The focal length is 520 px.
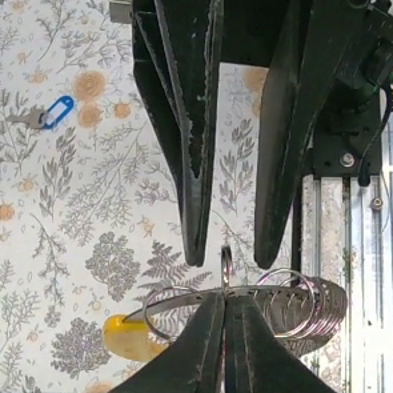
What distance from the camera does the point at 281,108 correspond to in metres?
0.142

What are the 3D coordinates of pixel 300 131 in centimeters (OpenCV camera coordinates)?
(2.8, -1.7, 13.9)

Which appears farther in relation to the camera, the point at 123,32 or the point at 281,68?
the point at 123,32

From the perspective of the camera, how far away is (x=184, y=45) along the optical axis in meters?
0.131

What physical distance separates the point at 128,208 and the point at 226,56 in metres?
0.393

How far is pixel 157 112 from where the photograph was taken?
17.6cm

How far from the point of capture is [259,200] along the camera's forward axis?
0.504 ft

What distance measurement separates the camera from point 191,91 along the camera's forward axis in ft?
0.444

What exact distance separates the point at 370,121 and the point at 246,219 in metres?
0.166

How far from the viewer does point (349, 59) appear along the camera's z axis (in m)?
0.441

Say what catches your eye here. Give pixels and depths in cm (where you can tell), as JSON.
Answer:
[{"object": "keyring", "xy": [302, 307]}, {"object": "blue-tagged key", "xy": [57, 112], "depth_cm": 62.8}, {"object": "yellow tag", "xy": [126, 335]}]

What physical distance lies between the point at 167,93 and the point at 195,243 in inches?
2.05

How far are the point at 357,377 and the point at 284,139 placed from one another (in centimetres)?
39.0

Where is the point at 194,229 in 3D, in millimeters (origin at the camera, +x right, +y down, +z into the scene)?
(-1, 10, 148)

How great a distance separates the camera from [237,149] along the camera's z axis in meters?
0.568

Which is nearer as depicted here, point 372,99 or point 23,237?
point 372,99

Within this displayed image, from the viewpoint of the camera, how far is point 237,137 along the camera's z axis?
0.573 metres

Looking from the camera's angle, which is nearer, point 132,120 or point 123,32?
point 132,120
